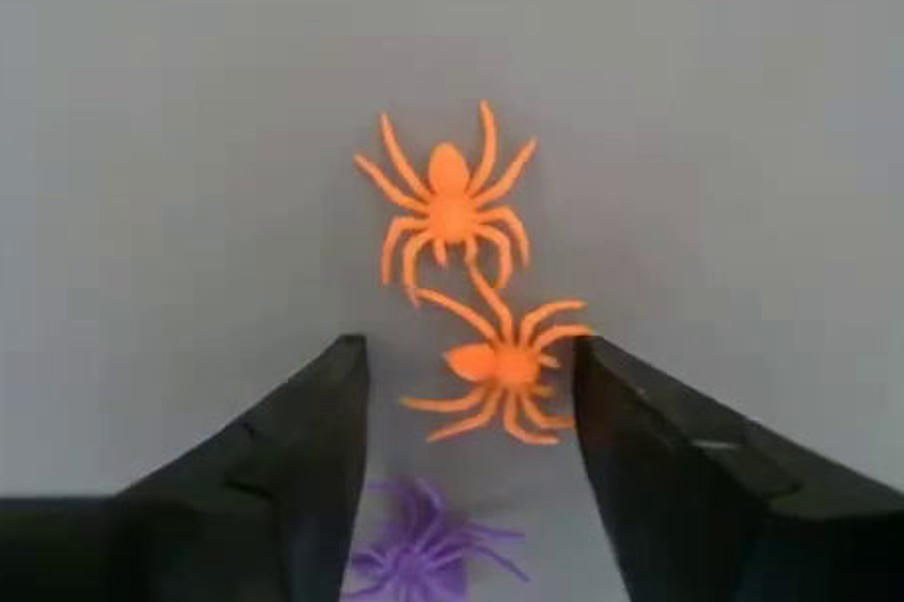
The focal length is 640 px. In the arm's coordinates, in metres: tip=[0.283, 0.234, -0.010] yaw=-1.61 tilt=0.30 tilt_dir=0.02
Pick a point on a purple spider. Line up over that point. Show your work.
Purple spider: at (425, 545)
Spot straight below the gripper: (474, 374)
Gap right in the picture ~ -0.008 m
Gap up in the picture ~ -0.028 m
Picture right, in the arm's axes = (cos(yaw), sin(yaw)) = (cos(-1.61), sin(-1.61)) = (-0.039, -0.999)
Picture up, in the arm's axes = (-sin(yaw), cos(yaw)) = (0.999, -0.039)
Move = gap right * picture right + gap up * picture up = -0.008 * (-0.039, -0.999) + (-0.028) * (0.999, -0.039) = (-0.028, 0.009) m
New position = tip + move = (0.283, 0.234) + (-0.028, 0.009) = (0.255, 0.243) m
Distance to move = sqrt((-0.028)**2 + 0.009**2) = 0.029 m
Already lined up (within 0.02 m)? 0.029 >= 0.02, so no
